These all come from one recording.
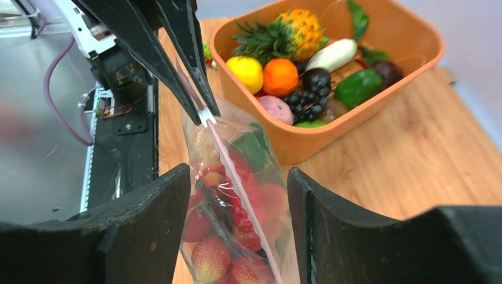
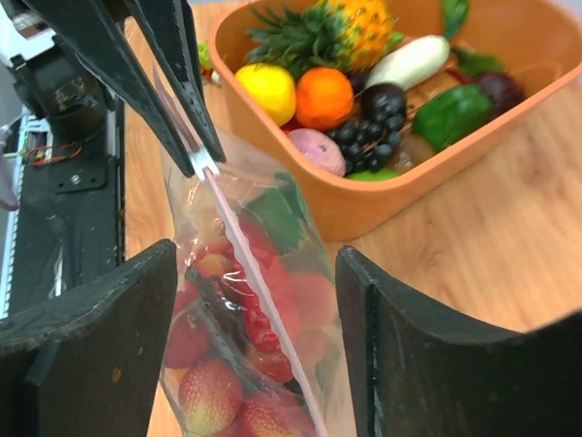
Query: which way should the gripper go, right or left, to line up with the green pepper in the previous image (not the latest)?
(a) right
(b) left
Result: (a) right
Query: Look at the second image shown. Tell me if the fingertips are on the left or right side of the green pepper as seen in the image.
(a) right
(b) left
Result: (b) left
